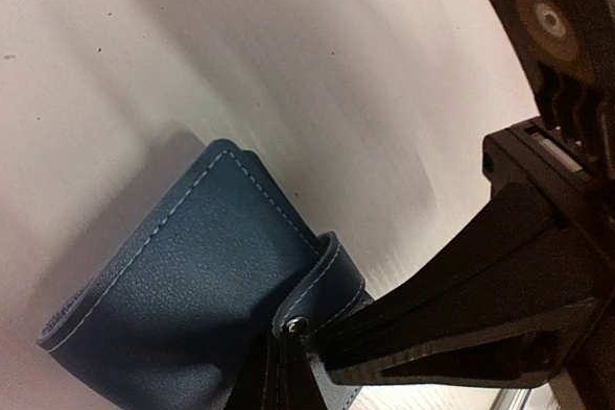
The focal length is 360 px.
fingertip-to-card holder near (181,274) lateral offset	0.9 inches left
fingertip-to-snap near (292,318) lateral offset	0.2 inches right
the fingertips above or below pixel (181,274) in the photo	below
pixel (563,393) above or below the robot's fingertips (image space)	below
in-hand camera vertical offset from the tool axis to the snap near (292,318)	0.3 inches up
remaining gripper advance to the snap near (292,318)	0.2 inches
